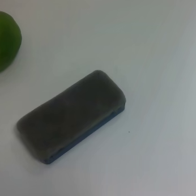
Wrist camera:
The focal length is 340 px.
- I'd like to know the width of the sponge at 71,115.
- 4.8 cm.
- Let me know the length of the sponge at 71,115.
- 10.0 cm.
